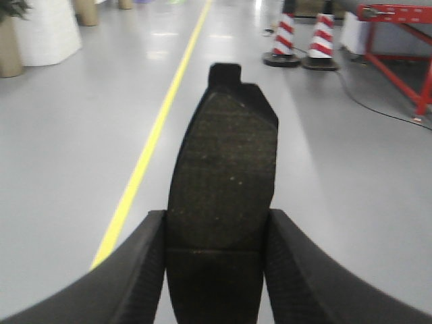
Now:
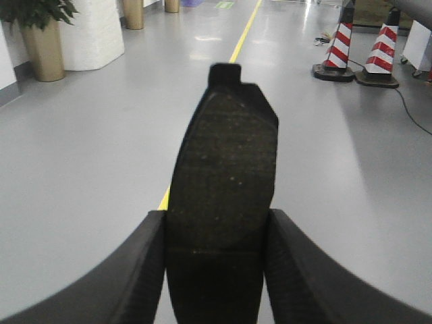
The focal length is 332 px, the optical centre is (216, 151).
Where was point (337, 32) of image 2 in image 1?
[280, 22]
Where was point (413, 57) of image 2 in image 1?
[349, 43]
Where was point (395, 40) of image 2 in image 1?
[331, 27]
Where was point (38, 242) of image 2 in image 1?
[19, 216]
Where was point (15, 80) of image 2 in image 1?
out of view
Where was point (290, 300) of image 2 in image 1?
on the gripper
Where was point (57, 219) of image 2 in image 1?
[35, 196]
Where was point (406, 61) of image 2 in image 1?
[344, 47]
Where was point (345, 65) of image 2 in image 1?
[291, 52]
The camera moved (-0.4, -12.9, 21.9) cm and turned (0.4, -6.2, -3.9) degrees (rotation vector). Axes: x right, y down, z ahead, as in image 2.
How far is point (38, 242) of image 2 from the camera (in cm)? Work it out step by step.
Same point in image 1: (19, 216)
Lens distortion: small
Without the rotation = (19, 216) rotated by (-0.4, 6.2, 3.9) degrees = (61, 203)
Disparity in y = 203 - 242 = -39 px
Pixels from centre = 203 - 151 = 52 px
Depth = (focal length · move down - pixels from centre · move ahead) / disparity = (332 · (-12.9) - 52 · 21.9) / (-39) = (-4282.8 - 1138.8) / (-39) = -5421.6 / (-39) = 139.0 cm
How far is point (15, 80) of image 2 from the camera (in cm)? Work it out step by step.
Same point in image 1: out of view, so can't triangulate
Depth by eye ≈ 252.6 cm
